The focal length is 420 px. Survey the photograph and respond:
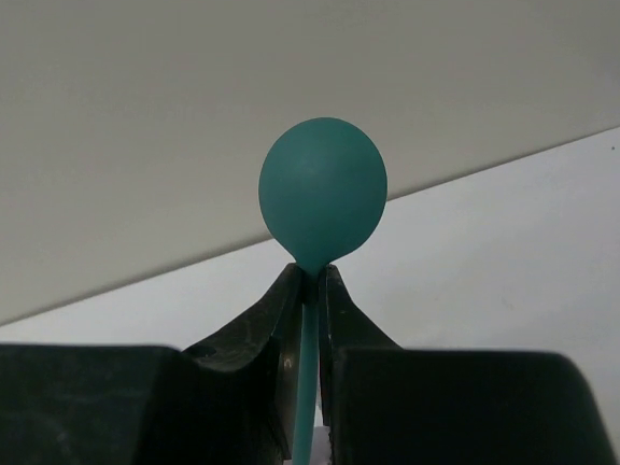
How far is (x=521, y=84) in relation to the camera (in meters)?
0.423

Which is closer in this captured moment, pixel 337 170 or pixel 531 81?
pixel 337 170

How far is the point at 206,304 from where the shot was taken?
48.6 cm

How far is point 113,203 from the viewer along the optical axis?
1.413 feet

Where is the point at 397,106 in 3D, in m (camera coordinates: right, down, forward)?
(0.087, -0.125, 0.412)

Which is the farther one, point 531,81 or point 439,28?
point 531,81

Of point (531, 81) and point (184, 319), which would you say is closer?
point (531, 81)

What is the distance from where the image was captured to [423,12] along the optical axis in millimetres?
343

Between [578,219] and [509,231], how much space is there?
0.243 ft

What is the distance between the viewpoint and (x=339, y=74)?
372 millimetres

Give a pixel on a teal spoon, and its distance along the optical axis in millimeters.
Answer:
(324, 202), 133 millimeters

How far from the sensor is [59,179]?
39.5 centimetres

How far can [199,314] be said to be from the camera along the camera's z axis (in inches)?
18.88

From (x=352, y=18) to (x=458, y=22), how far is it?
0.097 meters

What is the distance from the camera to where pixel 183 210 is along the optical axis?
0.458 meters

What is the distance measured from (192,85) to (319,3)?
12.2cm

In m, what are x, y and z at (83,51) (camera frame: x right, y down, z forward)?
(-0.167, -0.134, 0.313)

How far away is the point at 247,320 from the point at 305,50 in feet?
1.002
